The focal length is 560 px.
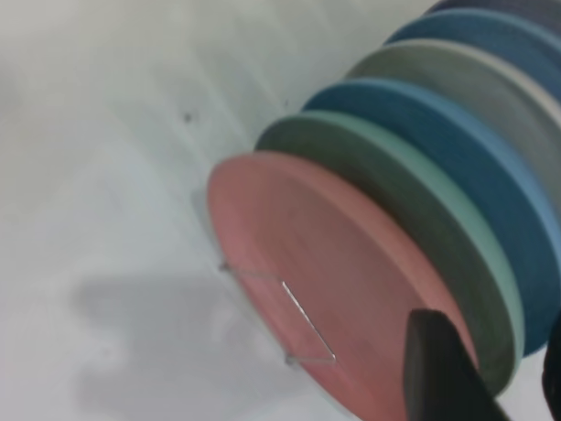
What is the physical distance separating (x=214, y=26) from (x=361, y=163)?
221 mm

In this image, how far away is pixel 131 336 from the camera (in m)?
0.385

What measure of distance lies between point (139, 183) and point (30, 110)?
0.286ft

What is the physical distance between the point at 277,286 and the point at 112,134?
0.161m

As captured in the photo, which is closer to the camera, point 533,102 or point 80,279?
point 533,102

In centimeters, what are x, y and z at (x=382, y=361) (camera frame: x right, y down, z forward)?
(5.8, 8.7, 32.2)

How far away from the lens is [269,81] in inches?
17.55

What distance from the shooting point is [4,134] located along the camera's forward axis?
376mm

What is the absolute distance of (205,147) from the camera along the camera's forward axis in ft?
1.382

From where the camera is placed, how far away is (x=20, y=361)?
361 mm

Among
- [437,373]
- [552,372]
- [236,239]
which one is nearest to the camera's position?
[437,373]

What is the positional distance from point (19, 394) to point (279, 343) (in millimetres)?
178

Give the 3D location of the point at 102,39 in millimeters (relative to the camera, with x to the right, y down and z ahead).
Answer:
(-129, -124, 406)

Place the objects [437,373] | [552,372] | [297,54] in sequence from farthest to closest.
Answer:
[297,54] > [552,372] > [437,373]

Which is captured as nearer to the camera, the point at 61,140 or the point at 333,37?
the point at 61,140

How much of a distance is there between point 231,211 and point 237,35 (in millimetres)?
165

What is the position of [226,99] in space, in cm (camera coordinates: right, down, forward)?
(-4.2, -8.6, 43.2)

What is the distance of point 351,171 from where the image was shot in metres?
0.279

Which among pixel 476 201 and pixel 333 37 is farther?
pixel 333 37

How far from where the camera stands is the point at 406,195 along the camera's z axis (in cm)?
25.9

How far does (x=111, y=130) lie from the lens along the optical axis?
40.0 centimetres

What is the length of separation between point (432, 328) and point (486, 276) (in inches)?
5.91

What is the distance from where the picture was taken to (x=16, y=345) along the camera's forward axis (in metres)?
0.362
